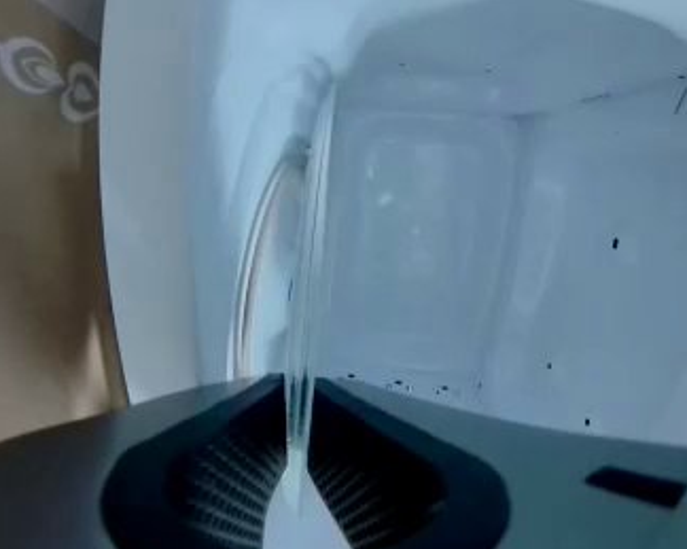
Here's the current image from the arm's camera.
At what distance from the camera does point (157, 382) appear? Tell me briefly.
4.1 inches from the camera.
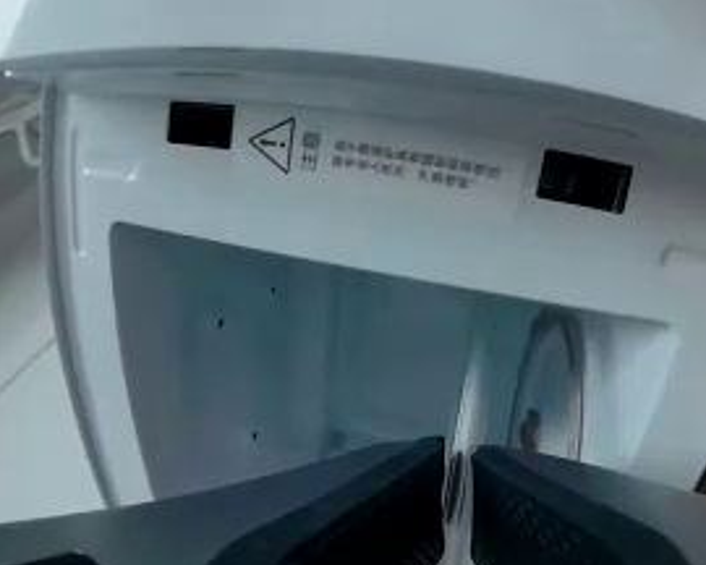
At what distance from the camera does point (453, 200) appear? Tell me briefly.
3.4 inches from the camera.
